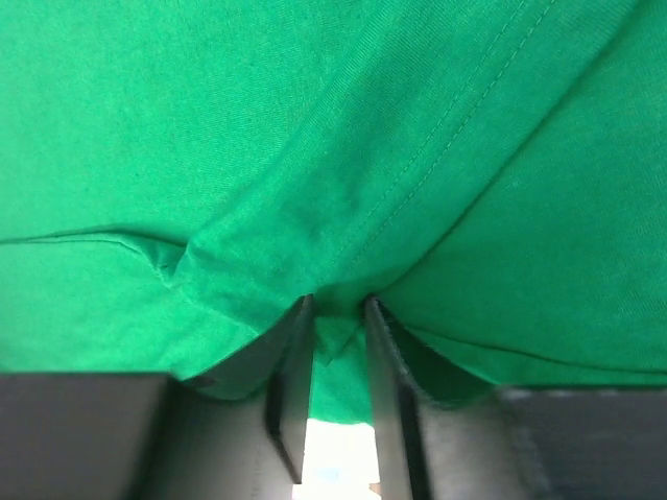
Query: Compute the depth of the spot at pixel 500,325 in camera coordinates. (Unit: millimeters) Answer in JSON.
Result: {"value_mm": 130}
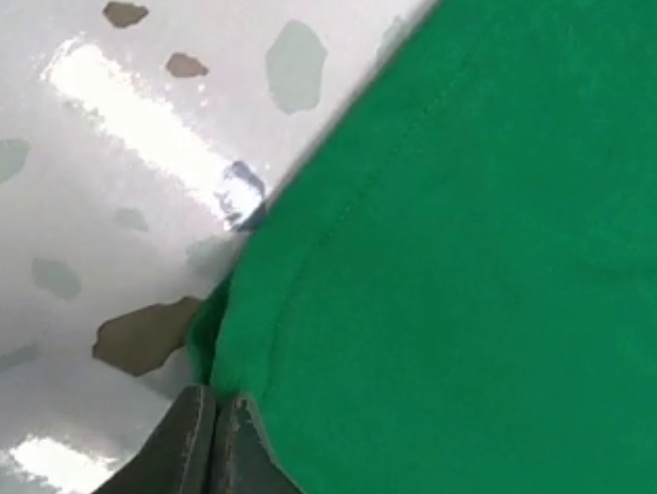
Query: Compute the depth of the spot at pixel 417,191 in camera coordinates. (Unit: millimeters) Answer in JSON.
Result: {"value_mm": 202}
